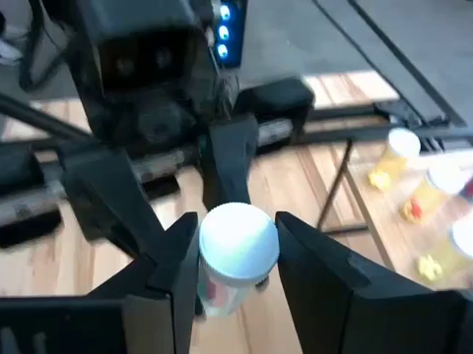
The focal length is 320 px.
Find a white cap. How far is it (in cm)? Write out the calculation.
Pixel: (238, 241)
Opposite edges: (238, 203), (238, 286)
Size in the image = 286 - 203 = 83 px
True size ≈ 2.6 cm
Distance from the camera = focal length · true size / size in the image = 320 · 2.6 / 83 = 10.0 cm
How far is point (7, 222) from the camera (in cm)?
14.6
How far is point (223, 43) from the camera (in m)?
1.902
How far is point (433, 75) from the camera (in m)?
2.055
